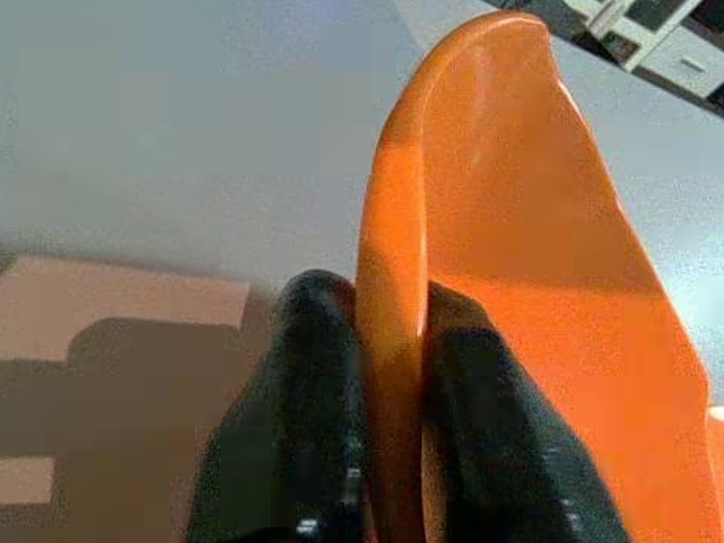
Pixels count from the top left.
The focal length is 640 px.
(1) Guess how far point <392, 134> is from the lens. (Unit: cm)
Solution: 9.1 centimeters
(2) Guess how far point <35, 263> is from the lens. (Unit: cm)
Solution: 17.0 centimeters
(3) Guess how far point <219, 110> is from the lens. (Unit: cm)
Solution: 26.0 centimeters
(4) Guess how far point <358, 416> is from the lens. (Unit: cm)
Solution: 6.4 centimeters
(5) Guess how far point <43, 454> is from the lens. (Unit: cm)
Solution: 14.0 centimeters
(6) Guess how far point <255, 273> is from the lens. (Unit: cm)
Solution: 21.0 centimeters
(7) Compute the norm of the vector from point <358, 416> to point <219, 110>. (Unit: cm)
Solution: 22.0 centimeters
